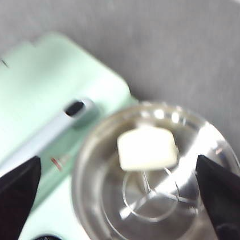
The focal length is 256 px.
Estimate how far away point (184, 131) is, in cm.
26.6
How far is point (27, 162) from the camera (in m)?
0.112
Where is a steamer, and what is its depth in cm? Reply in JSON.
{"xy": [159, 183], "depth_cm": 28.0}
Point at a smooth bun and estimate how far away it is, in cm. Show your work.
Pixel: (148, 148)
Endpoints: (118, 150), (175, 146)
Apparent span = √((175 − 118)² + (150 − 146)²) = 57 px
Real span ≈ 6.1 cm
Distance from the camera = focal length × real span / apparent span = 256 × 6.1 / 57 = 27.4 cm
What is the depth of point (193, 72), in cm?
46.6
